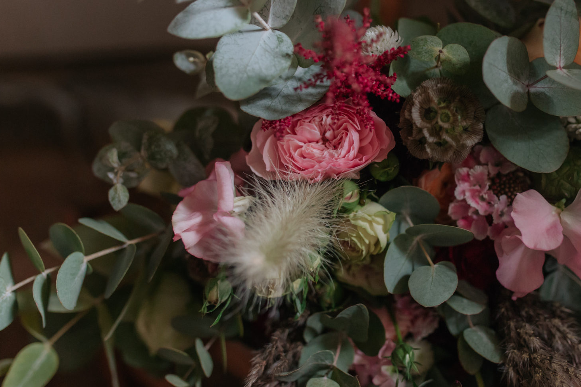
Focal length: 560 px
**Question:** the depth at pixel (565, 218) (mm)? A rough figure will do. Use a full sentence.
**Answer:** In camera coordinates, pixel (565, 218) has a depth of 249 mm.

**Question:** whether the scabiosa seed pod is farther from the viewer than the eucalyptus stem at (85, 259)
True or false?
**Answer:** False

**Question:** Which is closer to the camera if you compare pixel (283, 149) and pixel (526, 15)? Use a full sentence.
**Answer:** Weighing pixel (283, 149) against pixel (526, 15) for camera distance, the nearer is pixel (283, 149).

**Question:** Find the depth of the fluffy white grass plume at (281, 235). Use mm. A rough figure will do. Use a full sentence.
**Answer:** The distance between the lens and the fluffy white grass plume at (281, 235) is 228 mm.

**Question:** So how far is the eucalyptus stem at (85, 259) from the frilled pink carnation at (320, 144) (mm)? A rough figure will do. Use a full sentence.
**Answer:** As the crow flies, the eucalyptus stem at (85, 259) to the frilled pink carnation at (320, 144) is 139 mm.

**Question:** How much distance separates the camera from the frilled pink carnation at (320, 144) (mm)? A rough figure will do. Use a full sentence.
**Answer:** The range from the camera to the frilled pink carnation at (320, 144) is 244 mm.

